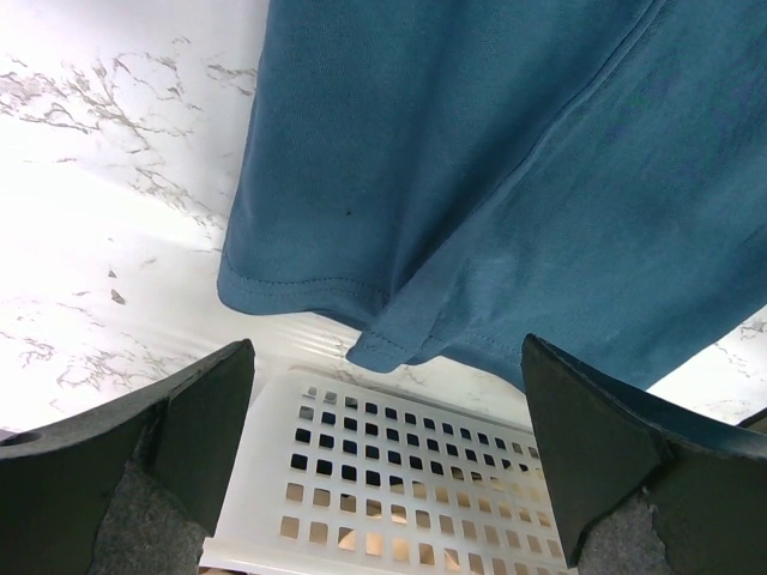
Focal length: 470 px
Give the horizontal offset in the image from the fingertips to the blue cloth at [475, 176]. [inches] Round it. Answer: 1 inch right
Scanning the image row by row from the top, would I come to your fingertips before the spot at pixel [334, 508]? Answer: Yes
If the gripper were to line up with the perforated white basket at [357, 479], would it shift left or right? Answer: Left
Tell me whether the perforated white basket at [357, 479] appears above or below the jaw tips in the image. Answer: Below
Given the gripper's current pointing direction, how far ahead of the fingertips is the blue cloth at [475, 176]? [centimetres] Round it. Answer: Around 5 centimetres
